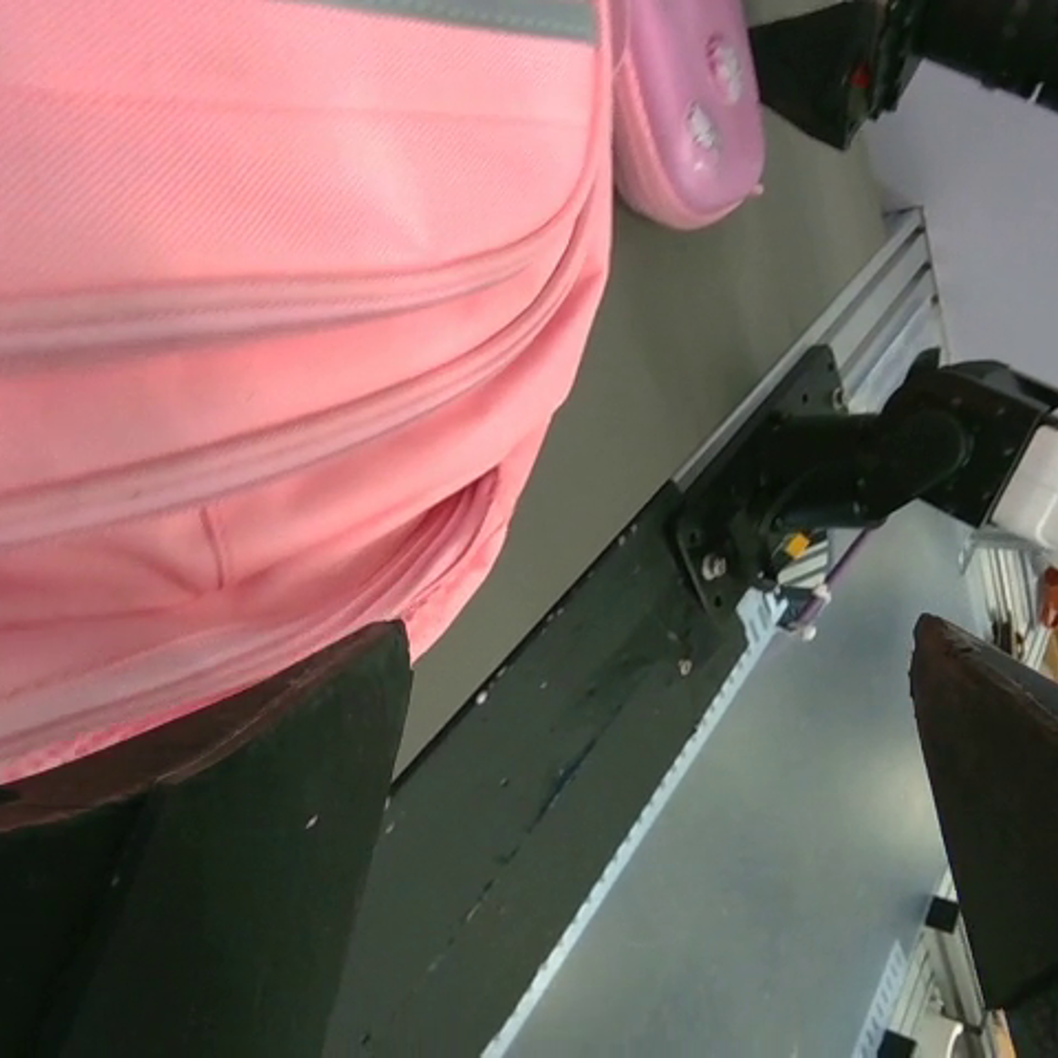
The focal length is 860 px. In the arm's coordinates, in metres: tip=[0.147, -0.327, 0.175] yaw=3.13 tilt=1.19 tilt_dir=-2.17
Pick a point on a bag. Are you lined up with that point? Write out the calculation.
Bag: at (265, 320)
Going straight down, the gripper lands at: (333, 614)
Gap right in the picture ≈ -0.039 m
Gap up in the picture ≈ 0.058 m
Picture right, in the arm's axes = (cos(yaw), sin(yaw)) = (cos(3.13), sin(3.13)) = (-1.000, 0.012)
Picture up, in the arm's axes = (-sin(yaw), cos(yaw)) = (-0.012, -1.000)
Move = gap right × picture right + gap up × picture up = -0.039 × (-1.000, 0.012) + 0.058 × (-0.012, -1.000) = (0.038, -0.058) m
New position = tip + move = (0.147, -0.327) + (0.038, -0.058) = (0.185, -0.385) m
Length of the move = √(0.038² + (-0.058)²) = 0.069 m
Lined up (within 0.02 m)? 0.069 ≥ 0.02, so no
